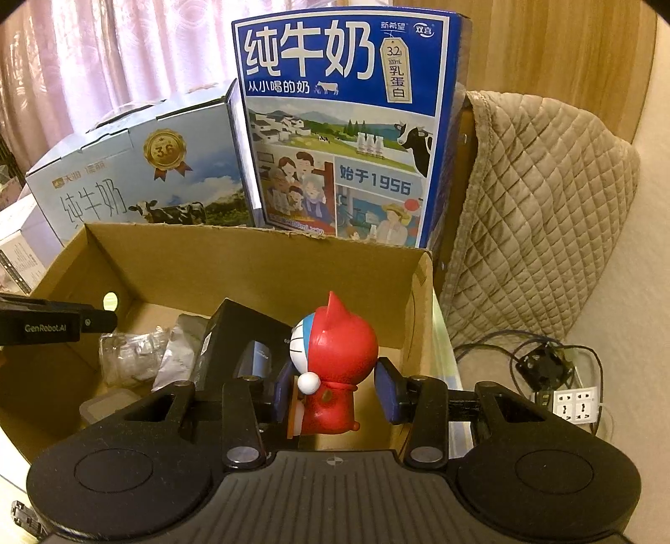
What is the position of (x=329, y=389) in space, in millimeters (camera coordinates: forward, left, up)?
(131, 3, -43)

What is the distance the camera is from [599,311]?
20.47 inches

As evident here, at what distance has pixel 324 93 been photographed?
249 millimetres

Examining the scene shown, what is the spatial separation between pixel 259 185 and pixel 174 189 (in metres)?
0.116

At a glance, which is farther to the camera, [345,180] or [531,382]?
[531,382]

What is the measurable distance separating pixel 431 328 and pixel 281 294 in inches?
5.49

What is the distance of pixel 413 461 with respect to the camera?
5.6cm

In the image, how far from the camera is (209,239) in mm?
229

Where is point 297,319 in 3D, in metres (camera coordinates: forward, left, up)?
(0.285, 0.034, -0.028)

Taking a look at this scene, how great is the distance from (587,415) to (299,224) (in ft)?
2.101

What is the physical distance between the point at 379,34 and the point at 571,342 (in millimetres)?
773

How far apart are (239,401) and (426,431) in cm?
5.0

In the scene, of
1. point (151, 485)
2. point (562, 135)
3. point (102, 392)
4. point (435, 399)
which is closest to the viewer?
point (151, 485)

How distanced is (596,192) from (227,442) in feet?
1.958

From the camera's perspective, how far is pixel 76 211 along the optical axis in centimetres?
27.3

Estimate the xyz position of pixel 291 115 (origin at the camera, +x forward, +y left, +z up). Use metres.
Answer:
(0.283, 0.045, 0.178)

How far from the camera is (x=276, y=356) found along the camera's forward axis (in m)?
0.236

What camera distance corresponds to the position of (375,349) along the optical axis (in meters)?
0.136

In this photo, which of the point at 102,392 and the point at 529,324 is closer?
the point at 102,392

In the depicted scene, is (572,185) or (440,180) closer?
(440,180)

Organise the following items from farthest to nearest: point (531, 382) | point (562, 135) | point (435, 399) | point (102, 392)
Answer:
point (531, 382) > point (562, 135) > point (102, 392) > point (435, 399)

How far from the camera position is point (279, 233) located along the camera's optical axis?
0.212 m

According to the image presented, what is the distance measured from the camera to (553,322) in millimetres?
591
